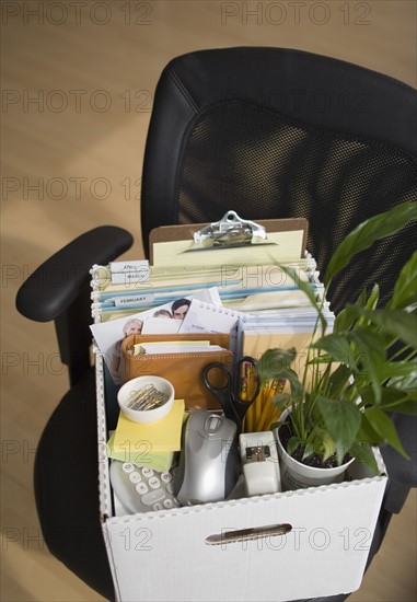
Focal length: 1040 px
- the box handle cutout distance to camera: 1.18 m
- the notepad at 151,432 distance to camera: 1.24 m
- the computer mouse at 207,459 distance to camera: 1.20 m
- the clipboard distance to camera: 1.40 m
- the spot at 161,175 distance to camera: 1.63 m
